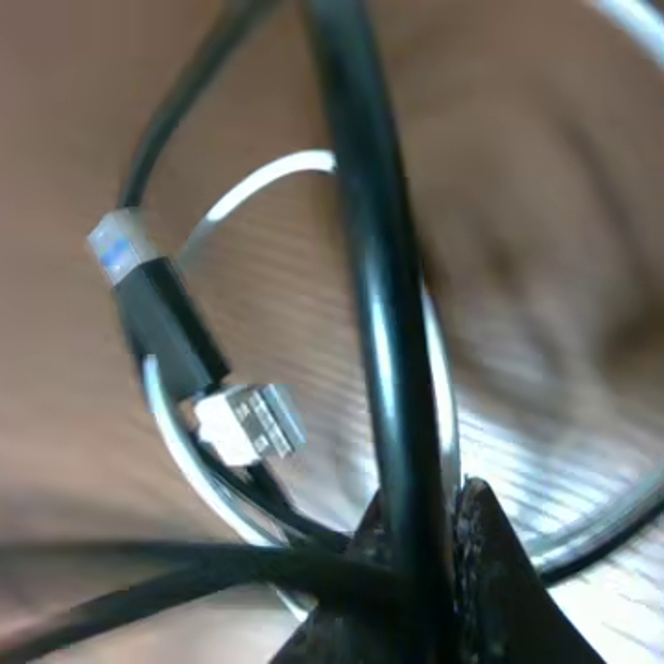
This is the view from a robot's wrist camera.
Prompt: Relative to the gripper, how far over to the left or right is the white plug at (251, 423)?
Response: About 34 mm to the left.

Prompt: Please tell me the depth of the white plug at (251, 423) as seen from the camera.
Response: The camera is 123 mm from the white plug at (251, 423).

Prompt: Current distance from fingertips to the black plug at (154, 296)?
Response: Estimated at 73 mm.

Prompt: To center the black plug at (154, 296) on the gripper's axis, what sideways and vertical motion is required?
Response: The alignment correction needed for the black plug at (154, 296) in the gripper's frame is 54 mm to the left and 27 mm up.

